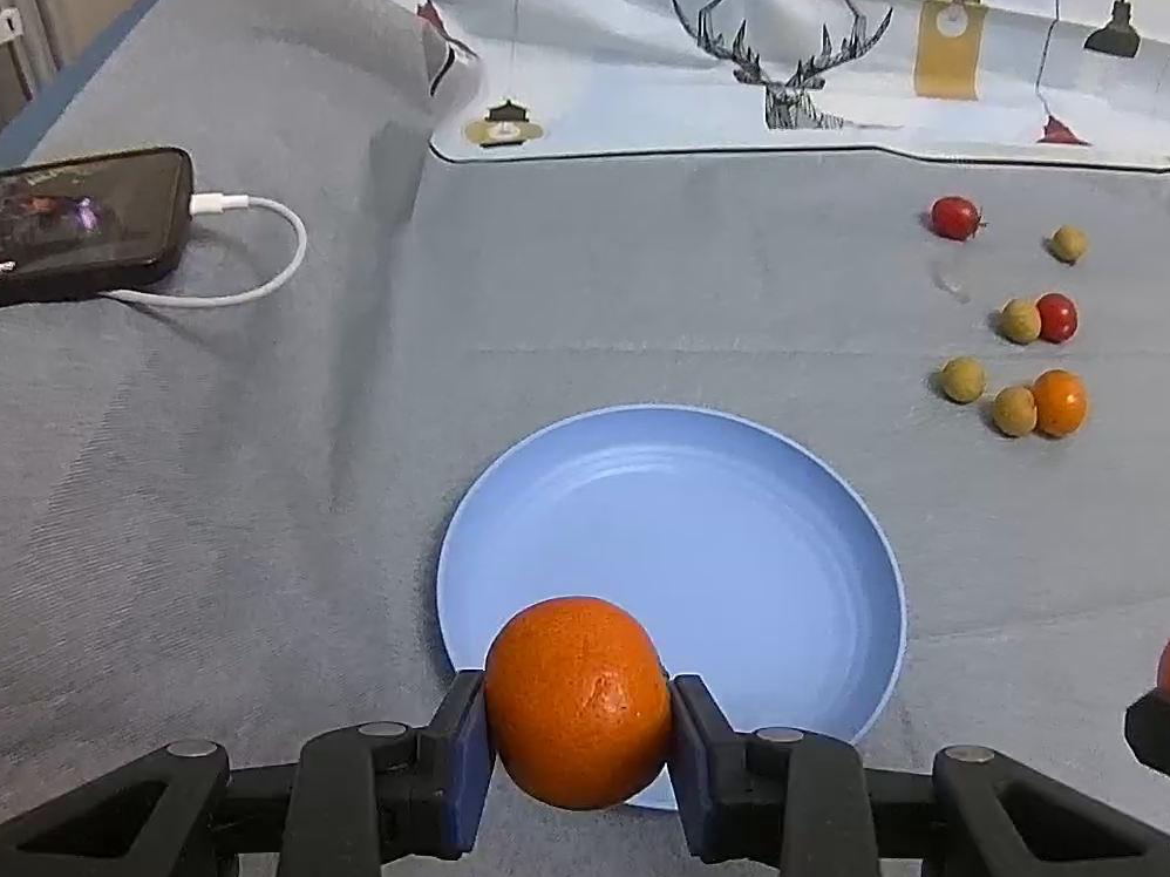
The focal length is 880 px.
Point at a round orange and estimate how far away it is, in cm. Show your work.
Pixel: (573, 674)
Edges: (565, 598), (590, 808)
Size in pixels = sqrt((590 - 565)**2 + (808 - 598)**2) = 211 px
Real size ~ 3.4 cm
Distance = focal length * real size / size in pixels = 880 * 3.4 / 211 = 14.2 cm
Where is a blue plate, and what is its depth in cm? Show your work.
Pixel: (762, 579)
Edges: (455, 511), (905, 609)
Size in pixels = sqrt((905 - 455)**2 + (609 - 511)**2) = 461 px
Real size ~ 19.9 cm
Distance = focal length * real size / size in pixels = 880 * 19.9 / 461 = 38.0 cm
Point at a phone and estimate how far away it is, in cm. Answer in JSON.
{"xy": [66, 230], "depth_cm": 26.9}
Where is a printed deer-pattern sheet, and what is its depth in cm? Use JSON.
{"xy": [658, 13], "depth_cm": 63.5}
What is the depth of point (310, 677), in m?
0.296
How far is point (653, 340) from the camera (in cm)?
48.7
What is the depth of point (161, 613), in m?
0.245
